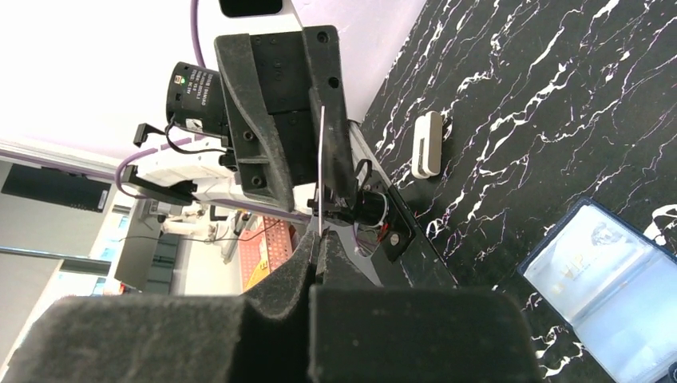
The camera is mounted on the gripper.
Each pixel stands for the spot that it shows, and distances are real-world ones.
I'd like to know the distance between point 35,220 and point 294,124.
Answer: 335.9 cm
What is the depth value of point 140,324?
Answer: 3.1 cm
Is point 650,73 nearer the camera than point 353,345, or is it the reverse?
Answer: Point 353,345
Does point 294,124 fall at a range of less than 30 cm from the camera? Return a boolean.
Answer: True
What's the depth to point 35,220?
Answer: 264.6 cm
